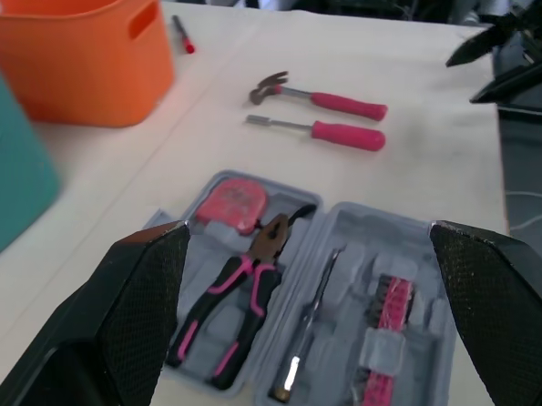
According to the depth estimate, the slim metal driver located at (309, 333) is 267 mm from the camera.
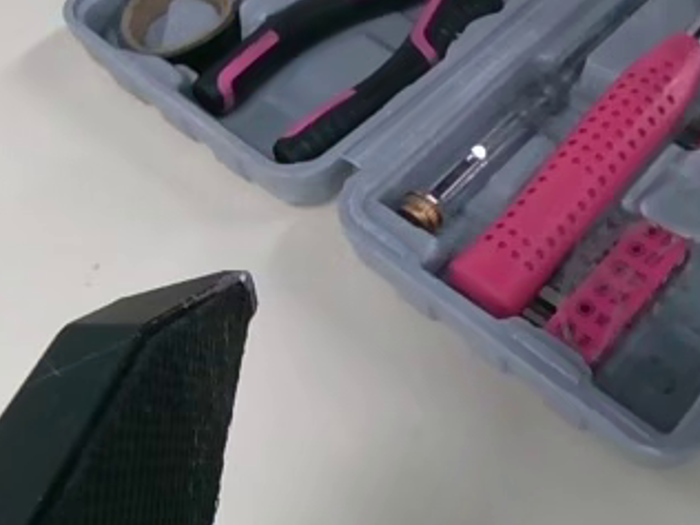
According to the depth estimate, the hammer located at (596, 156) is 246 mm from the camera.
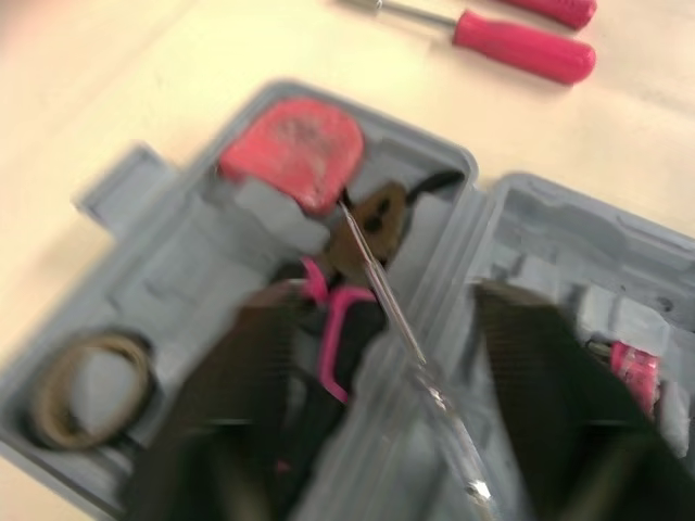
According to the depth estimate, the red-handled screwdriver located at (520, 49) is 262 mm from the camera.
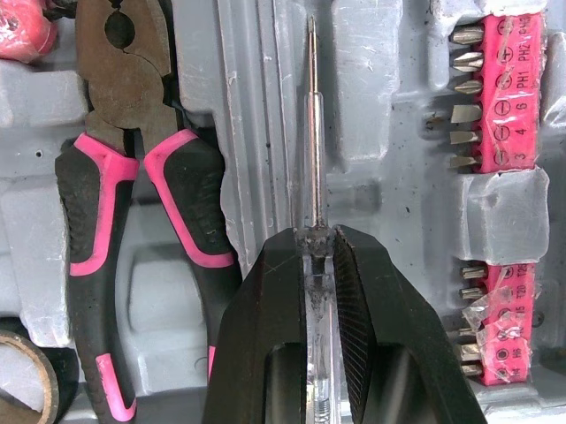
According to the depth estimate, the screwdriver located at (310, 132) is 105 mm from the camera.
